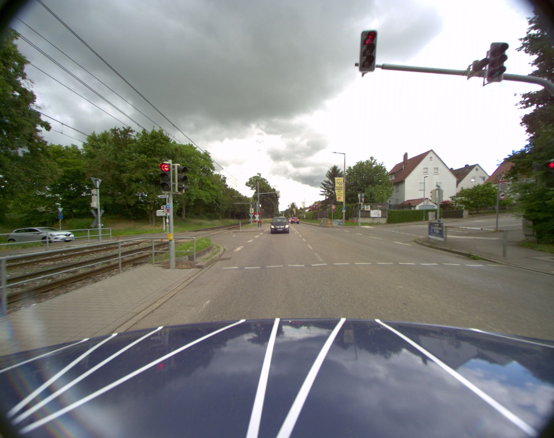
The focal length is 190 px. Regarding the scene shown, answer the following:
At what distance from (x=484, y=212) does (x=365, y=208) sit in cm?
1706

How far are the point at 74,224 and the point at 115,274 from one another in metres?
28.4

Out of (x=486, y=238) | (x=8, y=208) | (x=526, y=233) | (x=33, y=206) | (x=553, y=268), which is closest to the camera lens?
(x=553, y=268)

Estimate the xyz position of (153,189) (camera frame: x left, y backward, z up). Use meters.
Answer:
(17.25, -26.92, 4.40)

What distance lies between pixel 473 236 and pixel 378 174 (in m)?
23.8

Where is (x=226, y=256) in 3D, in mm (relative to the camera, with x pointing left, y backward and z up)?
(2338, -8843, -1620)

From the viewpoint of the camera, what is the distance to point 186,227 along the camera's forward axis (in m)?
31.7

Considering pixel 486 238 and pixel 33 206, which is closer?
pixel 486 238

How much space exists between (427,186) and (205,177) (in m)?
45.0

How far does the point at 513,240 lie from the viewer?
10902 millimetres

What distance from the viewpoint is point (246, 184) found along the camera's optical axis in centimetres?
5641

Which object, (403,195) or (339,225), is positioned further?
(403,195)

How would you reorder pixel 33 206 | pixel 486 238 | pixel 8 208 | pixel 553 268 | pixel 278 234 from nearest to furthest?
1. pixel 553 268
2. pixel 486 238
3. pixel 278 234
4. pixel 33 206
5. pixel 8 208

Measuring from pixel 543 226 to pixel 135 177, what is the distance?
33.9 m

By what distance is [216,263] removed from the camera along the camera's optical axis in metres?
7.68

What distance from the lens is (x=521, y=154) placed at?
28.8ft

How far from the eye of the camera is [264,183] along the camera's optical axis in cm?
5676

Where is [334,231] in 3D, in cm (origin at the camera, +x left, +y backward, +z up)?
(-577, -1994, -105)

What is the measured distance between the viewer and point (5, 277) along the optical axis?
606cm

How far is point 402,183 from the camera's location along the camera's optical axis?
36.9 m

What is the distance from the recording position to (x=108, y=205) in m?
30.7

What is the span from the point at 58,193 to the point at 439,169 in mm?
60754

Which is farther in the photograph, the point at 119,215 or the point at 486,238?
the point at 119,215
